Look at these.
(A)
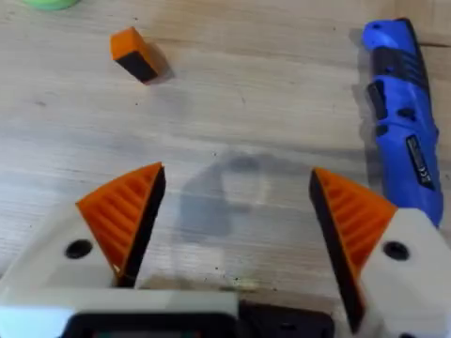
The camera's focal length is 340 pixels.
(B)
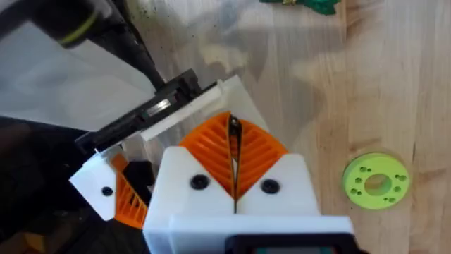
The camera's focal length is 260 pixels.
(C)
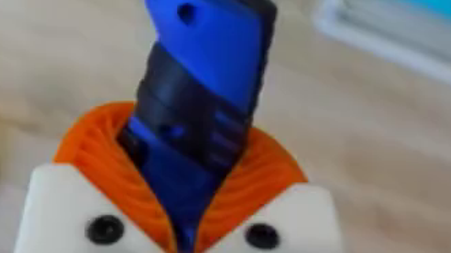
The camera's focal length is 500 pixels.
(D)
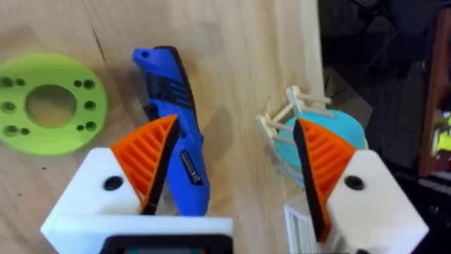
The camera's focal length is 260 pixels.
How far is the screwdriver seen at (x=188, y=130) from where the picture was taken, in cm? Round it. 28 cm
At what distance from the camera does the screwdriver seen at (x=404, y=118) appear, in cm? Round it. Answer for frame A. 30 cm
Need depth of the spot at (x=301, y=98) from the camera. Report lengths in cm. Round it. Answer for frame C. 47 cm
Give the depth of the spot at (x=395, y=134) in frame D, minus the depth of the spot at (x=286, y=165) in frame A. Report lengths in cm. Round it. 216 cm
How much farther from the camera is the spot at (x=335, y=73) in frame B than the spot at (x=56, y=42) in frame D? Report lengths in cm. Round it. 13 cm
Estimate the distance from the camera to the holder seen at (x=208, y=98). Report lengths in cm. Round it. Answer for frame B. 19 cm
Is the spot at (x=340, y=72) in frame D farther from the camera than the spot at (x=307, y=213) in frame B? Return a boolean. true
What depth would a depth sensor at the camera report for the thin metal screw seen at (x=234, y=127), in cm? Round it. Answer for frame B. 19 cm
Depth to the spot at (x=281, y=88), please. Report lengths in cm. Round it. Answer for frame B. 37 cm
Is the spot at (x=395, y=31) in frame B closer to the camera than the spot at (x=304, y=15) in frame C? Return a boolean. true
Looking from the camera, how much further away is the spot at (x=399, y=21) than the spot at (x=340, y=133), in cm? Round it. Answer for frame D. 106 cm
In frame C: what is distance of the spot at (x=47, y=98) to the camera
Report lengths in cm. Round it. 42 cm
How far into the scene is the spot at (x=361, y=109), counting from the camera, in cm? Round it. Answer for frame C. 48 cm
